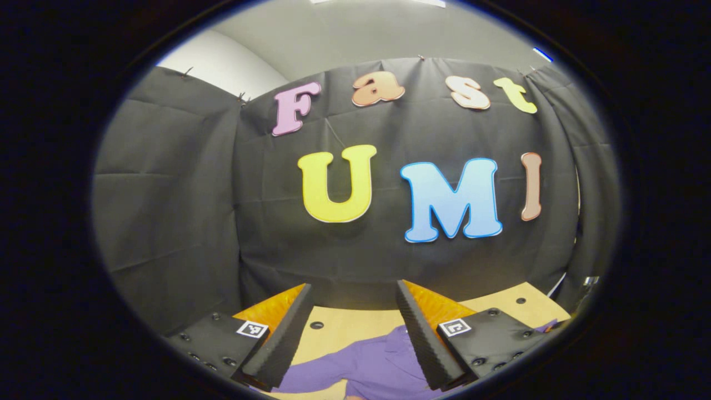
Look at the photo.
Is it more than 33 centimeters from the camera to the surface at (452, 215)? Yep
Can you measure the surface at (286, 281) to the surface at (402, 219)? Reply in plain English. As the crow flies, the surface at (286, 281) to the surface at (402, 219) is 71.7 centimeters.
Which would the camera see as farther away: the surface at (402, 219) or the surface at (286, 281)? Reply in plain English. Of the surface at (402, 219) and the surface at (286, 281), the one farther from the camera is the surface at (286, 281).
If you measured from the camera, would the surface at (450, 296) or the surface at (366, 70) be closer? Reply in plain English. Looking at the surface at (450, 296) and the surface at (366, 70), what sits nearer the lens is the surface at (450, 296).
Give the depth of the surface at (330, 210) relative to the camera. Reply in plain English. The distance between the lens and the surface at (330, 210) is 75.9 centimeters.
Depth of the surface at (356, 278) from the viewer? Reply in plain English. From the look of it, the surface at (356, 278) is 70.9 centimeters from the camera.
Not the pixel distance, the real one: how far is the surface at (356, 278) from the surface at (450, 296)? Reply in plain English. In the real scene, the surface at (356, 278) and the surface at (450, 296) are separated by 44.6 centimeters, point to point.
